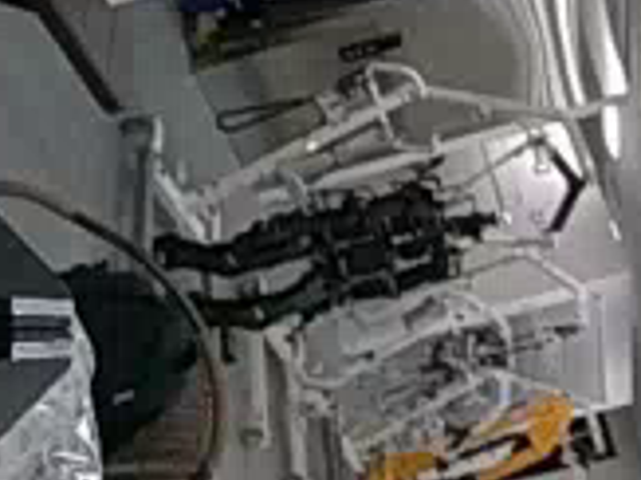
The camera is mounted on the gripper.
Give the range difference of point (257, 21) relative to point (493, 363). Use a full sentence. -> Along the depth axis, point (257, 21) lies beyond point (493, 363) by 75 cm.
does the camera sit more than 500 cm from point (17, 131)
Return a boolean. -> false
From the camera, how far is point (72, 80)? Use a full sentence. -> The camera sees point (72, 80) at a depth of 330 cm.
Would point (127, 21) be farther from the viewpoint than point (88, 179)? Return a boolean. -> false
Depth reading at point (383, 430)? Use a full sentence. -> Point (383, 430) appears at a camera distance of 546 cm.
